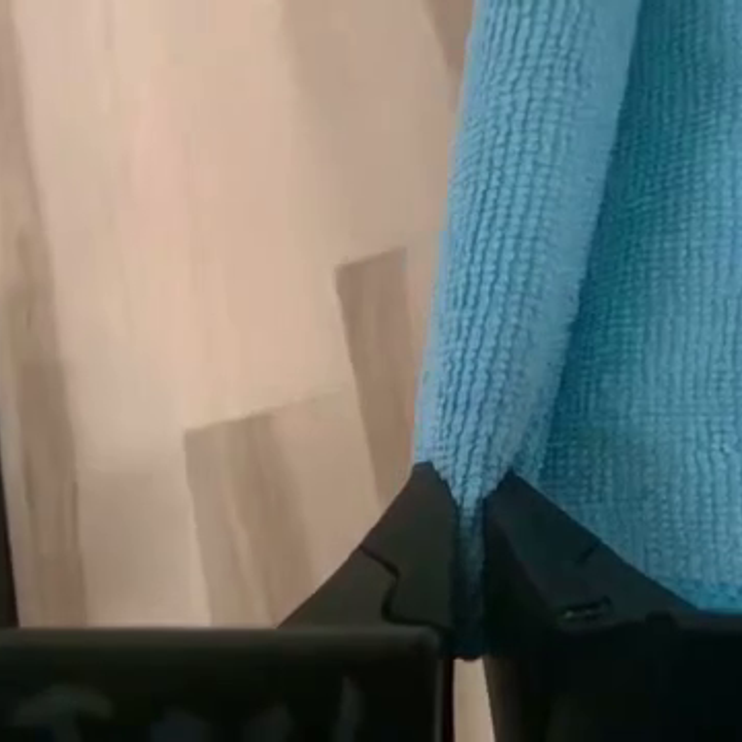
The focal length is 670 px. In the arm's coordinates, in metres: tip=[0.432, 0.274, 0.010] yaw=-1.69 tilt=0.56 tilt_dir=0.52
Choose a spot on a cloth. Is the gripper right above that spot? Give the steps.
Cloth: pixel (448, 437)
Going straight down, the gripper lands at: (476, 479)
Offset right in the image ~ 0.001 m
Offset up in the image ~ 0.008 m
Image right, in the arm's axes = (cos(yaw), sin(yaw)) = (cos(-1.69), sin(-1.69)) = (-0.119, -0.993)
Image up, in the arm's axes = (-sin(yaw), cos(yaw)) = (0.993, -0.119)
Move = offset right * image right + offset up * image up = 0.001 * (-0.119, -0.993) + 0.008 * (0.993, -0.119) = (0.008, -0.002) m
Target = tip + move = (0.432, 0.274) + (0.008, -0.002) = (0.440, 0.272) m
Distance to move = sqrt(0.008**2 + (-0.002)**2) = 0.008 m
Lined up (within 0.02 m)? 0.008 < 0.02, so yes
